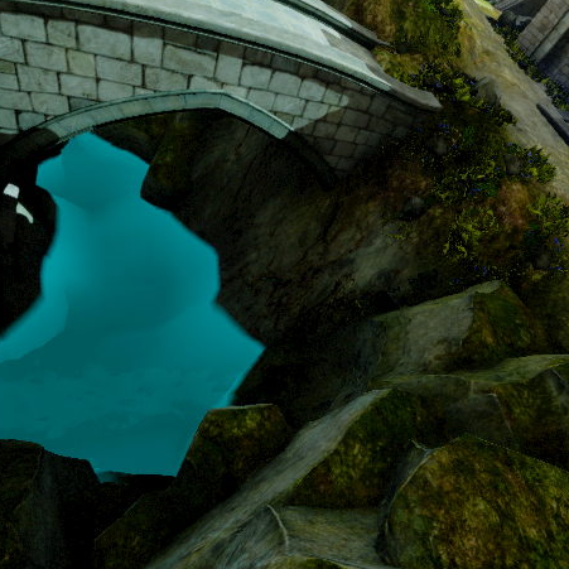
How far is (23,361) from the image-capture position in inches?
546

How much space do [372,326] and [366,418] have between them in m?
5.20

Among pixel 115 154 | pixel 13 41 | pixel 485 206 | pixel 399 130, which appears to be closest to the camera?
pixel 13 41

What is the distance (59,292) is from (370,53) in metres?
12.4

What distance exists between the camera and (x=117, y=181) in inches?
731

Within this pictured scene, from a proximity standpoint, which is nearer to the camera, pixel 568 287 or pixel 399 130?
pixel 568 287

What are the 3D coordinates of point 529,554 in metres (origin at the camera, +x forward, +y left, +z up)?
(3.69, -2.44, -2.69)

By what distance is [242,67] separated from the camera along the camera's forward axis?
9158 mm

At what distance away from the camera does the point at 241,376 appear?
13.2 metres

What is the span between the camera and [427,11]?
13.0 meters

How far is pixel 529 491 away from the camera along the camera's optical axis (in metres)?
4.19

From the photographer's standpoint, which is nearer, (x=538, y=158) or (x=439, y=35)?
(x=538, y=158)

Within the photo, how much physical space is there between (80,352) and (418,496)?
44.0ft

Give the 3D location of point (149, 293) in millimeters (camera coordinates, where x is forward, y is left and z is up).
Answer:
(16423, 5161, -374)

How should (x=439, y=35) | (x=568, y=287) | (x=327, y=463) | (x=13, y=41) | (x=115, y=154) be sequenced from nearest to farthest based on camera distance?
(x=327, y=463), (x=13, y=41), (x=568, y=287), (x=439, y=35), (x=115, y=154)

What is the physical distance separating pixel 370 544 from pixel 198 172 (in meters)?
14.0

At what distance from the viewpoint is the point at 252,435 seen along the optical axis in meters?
7.48

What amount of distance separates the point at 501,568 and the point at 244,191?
13.4 metres

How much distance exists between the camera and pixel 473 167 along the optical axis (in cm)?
1105

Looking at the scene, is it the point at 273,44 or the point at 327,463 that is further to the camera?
the point at 273,44

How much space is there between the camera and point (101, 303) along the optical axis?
15.6m

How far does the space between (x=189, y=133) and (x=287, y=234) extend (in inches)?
243

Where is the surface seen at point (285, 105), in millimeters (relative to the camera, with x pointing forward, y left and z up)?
(10120, -88, 4392)
